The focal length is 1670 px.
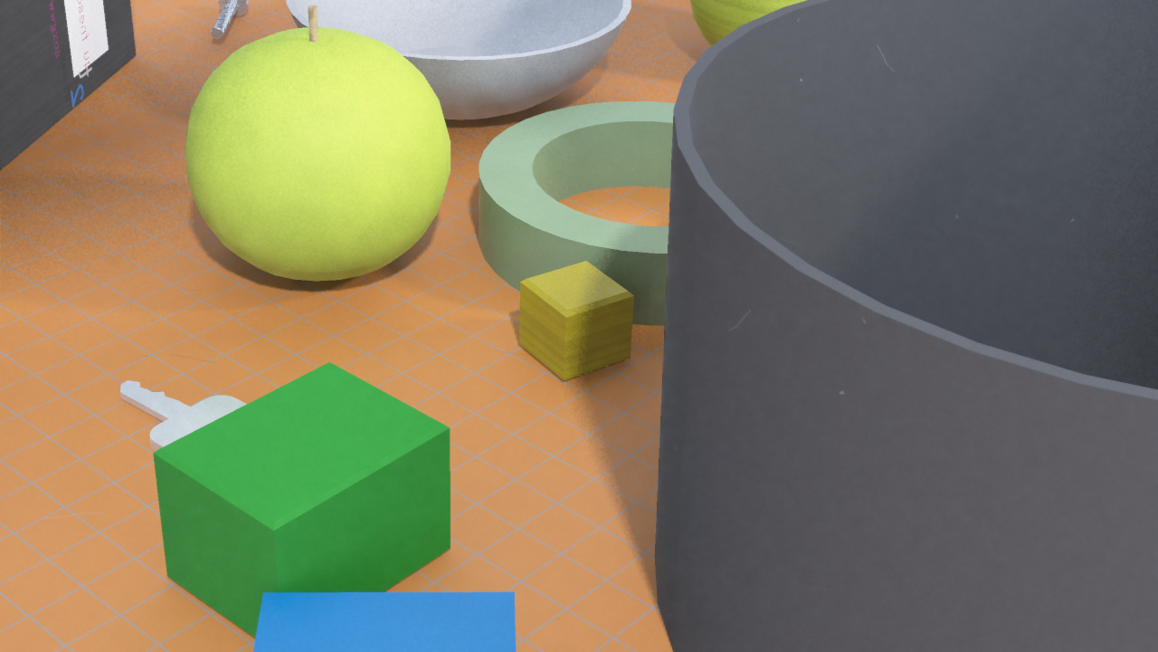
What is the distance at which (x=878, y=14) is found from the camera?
0.409 meters

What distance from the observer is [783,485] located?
1.001 feet

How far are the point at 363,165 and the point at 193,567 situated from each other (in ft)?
0.448

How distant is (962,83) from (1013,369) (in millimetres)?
184

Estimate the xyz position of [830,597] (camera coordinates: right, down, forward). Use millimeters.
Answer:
(46, 49, 305)

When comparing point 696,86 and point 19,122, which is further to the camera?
point 19,122

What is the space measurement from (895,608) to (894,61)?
0.560 feet

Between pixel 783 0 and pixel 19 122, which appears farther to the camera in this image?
pixel 783 0

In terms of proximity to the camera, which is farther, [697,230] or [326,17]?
[326,17]

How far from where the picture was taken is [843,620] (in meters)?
0.305

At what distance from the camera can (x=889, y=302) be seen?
1.493ft

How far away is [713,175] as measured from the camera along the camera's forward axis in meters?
0.382

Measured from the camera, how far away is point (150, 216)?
53.8cm

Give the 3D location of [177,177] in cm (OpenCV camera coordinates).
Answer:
(-13.5, -5.0, 56.3)

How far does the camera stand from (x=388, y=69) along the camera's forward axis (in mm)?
478

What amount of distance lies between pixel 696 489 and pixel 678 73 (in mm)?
345

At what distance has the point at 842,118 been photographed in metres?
0.418
